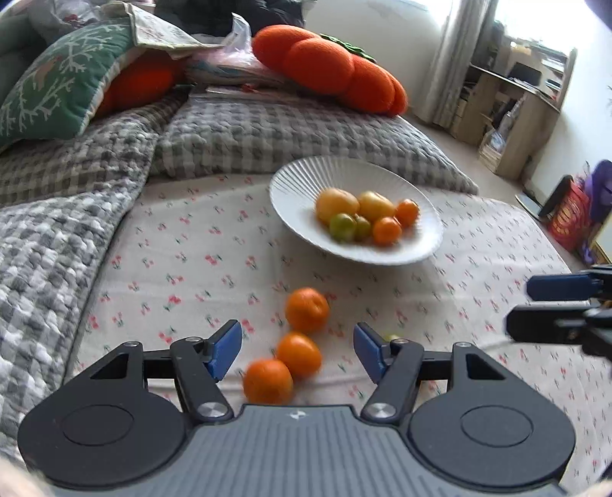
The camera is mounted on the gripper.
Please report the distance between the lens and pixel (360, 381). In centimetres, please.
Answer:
22.1 cm
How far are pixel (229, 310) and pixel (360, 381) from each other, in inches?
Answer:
5.2 in
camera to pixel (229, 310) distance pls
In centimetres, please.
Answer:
25.4 cm
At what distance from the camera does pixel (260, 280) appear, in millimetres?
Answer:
282 mm
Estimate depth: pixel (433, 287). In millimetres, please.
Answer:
302 mm
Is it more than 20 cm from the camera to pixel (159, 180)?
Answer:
Yes
